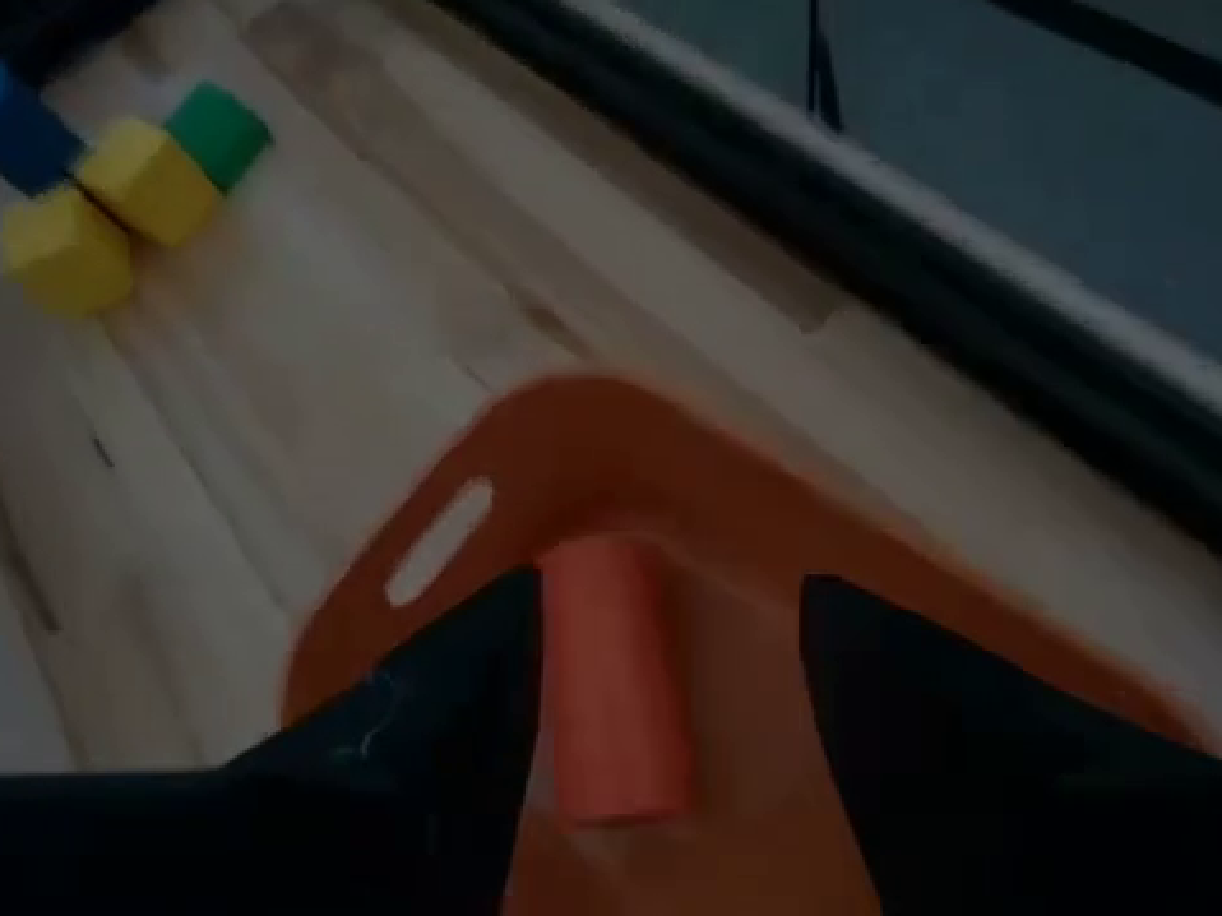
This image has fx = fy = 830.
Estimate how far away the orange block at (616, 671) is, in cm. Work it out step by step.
True size ≈ 6.3 cm
Edge pixels: (606, 536), (629, 823)
Size in the image = sqrt((629 - 606)^2 + (823 - 536)^2) = 288 px
Distance from the camera = focal length * true size / size in the image = 830 * 6.3 / 288 = 18.2 cm
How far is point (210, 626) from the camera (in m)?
0.252
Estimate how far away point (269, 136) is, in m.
0.340
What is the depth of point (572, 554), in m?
0.196
